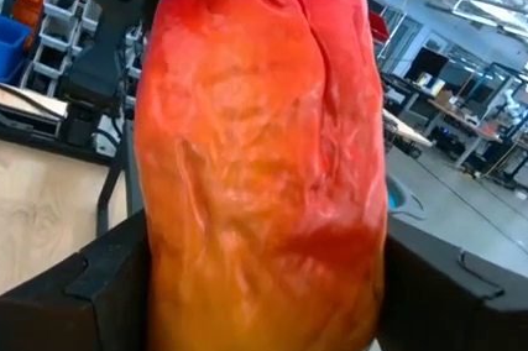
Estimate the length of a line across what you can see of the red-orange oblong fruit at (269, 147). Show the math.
Actual span ~ 4.9 cm
Opposite edges: (135, 147), (382, 147)
Apparent span = 382 - 135 = 247 px
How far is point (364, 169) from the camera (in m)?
0.075
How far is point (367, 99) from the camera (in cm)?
7.7
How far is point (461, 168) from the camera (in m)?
5.865
